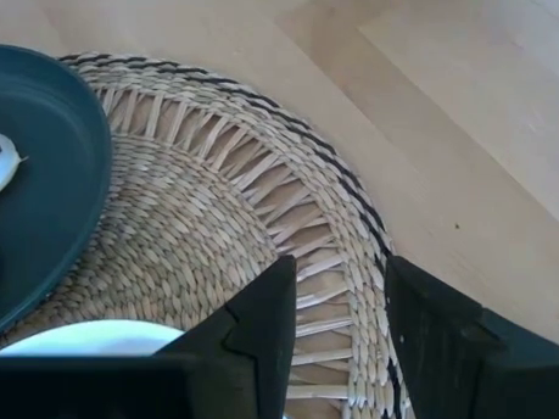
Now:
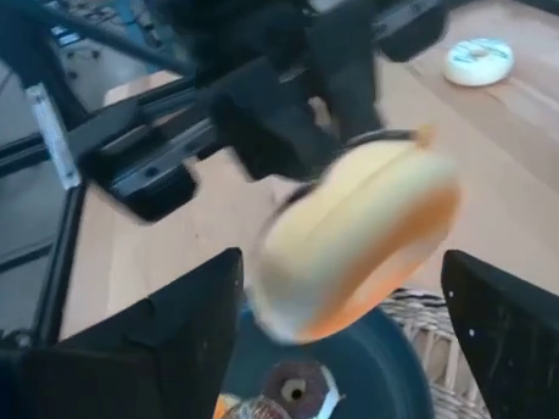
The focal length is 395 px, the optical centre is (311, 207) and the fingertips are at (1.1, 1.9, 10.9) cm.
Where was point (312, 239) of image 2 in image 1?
out of view
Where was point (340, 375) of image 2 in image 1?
[18, 139]
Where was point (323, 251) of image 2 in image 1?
out of view
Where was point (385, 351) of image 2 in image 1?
[72, 107]
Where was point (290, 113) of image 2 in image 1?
out of view
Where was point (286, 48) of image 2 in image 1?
out of view
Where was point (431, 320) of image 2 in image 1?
[135, 81]
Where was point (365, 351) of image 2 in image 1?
[50, 109]
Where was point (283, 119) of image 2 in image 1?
out of view
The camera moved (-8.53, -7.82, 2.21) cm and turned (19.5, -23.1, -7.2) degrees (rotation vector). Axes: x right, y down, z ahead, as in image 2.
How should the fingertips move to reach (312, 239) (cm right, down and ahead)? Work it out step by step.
Match in image 1: out of view, so can't triangulate
Depth by eye ≈ 11.0 cm
Right of the camera = (x − centre x) × depth / focal length = (312 − 311) × 11.0 / 395 = 0.0 cm
Down from the camera = (y − centre y) × depth / focal length = (239 − 207) × 11.0 / 395 = 0.9 cm
From the fingertips = (right, down, depth) − fingertips = (0.0, 0.9, 11.0) − (1.1, 1.9, 10.9) = (-1.1, -1.0, 0.1) cm
Would the fingertips close on that exact spot? yes
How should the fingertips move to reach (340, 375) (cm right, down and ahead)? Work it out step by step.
Match in image 1: (18, 139)
Lens distortion: small
With the camera's turn undone = (18, 139) rotated by (-19.5, 23.1, 7.2) degrees = (219, 255)
Disparity in x = 219 − 340 = -121 px
Pixels from centre = 219 − 311 = -92 px
Depth = (focal length × move right − pixels from centre × move ahead) / disparity = (395 × (-8.53) − (-92) × 2.21) / (-121) = (-3369.35 − (-203.32)) / (-121) = -3166.03 / (-121) = 26.2 cm
Right of the camera = (x − centre x) × depth / focal length = (340 − 311) × 26.2 / 395 = 1.9 cm
Down from the camera = (y − centre y) × depth / focal length = (375 − 207) × 26.2 / 395 = 11.1 cm
From the fingertips = (right, down, depth) − fingertips = (1.9, 11.1, 26.2) − (1.1, 1.9, 10.9) = (0.8, 9.2, 15.3) cm
Would the fingertips close on that exact spot? no
